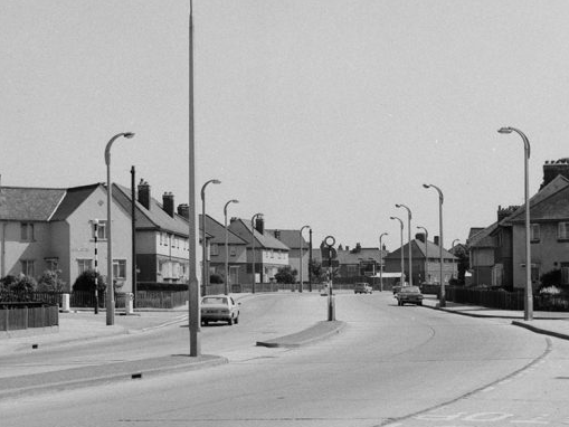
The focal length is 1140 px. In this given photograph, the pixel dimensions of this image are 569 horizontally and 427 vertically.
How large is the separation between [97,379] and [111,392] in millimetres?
1442

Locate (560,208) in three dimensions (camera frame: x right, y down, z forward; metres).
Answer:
(18.49, -0.33, 76.29)

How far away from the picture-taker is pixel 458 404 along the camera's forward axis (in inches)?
659

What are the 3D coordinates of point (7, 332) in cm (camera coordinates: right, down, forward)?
(-987, 424, 4061)

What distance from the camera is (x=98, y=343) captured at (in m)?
39.0

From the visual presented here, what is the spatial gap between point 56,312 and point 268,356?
17210 millimetres

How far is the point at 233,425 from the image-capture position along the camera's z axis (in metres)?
14.4

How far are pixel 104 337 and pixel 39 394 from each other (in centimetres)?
2458

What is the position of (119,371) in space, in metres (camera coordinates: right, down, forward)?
(-3.20, 3.06, 21.98)

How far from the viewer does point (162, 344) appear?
118ft

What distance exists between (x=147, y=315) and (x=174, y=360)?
38029 mm

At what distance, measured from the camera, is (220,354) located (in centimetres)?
3001

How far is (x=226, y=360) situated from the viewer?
26.8 metres

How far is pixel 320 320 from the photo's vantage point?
175 ft

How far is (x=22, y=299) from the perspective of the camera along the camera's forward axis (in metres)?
65.3

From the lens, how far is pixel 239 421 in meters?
14.7

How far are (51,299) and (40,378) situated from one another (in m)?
49.4
